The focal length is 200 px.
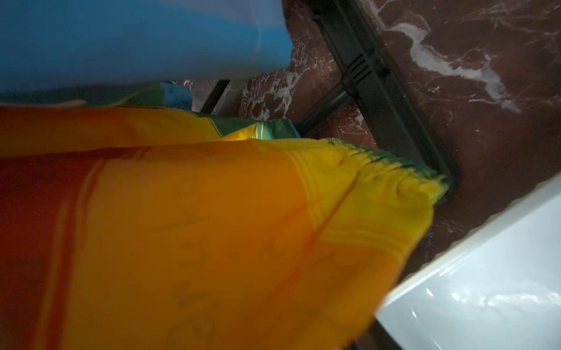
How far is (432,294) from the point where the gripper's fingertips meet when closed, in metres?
0.175

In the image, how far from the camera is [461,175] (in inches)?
6.23

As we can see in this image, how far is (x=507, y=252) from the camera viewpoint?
0.145 m

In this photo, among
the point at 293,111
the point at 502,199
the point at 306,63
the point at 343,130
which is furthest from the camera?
the point at 293,111

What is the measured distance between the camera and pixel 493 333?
155 mm

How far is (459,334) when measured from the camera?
16.9cm

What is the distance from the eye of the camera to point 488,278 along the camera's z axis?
0.153 metres

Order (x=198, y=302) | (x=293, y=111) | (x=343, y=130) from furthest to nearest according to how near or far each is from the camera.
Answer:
(x=293, y=111)
(x=343, y=130)
(x=198, y=302)

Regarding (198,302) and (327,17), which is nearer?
(198,302)

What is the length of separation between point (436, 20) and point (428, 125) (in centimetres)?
8.0

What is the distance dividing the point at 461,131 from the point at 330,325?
17.7 cm

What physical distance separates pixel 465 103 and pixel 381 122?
63 mm

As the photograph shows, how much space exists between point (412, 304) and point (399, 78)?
0.197 m

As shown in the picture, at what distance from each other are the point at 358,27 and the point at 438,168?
0.414 ft

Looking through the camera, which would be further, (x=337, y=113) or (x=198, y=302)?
(x=337, y=113)

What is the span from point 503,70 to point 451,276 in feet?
0.504

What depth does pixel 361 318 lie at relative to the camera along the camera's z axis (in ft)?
0.211

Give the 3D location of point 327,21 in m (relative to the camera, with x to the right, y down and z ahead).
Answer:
(0.049, -0.132, 0.184)

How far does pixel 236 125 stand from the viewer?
0.589 feet

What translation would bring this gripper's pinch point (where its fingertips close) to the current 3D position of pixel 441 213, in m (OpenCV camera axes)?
(0.144, -0.017, 0.076)

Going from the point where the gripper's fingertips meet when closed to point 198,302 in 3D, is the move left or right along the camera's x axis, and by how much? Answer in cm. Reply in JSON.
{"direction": "left", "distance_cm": 2.5}

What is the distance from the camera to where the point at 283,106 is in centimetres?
28.7

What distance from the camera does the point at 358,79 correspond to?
0.169 m

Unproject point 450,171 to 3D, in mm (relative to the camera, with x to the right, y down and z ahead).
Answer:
(131, -1, 147)

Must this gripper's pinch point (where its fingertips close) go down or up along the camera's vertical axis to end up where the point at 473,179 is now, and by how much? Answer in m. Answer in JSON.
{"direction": "up", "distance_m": 0.045}

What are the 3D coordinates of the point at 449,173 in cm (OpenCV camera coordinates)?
(12.9, 0.1, 14.6)

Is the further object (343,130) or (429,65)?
(343,130)
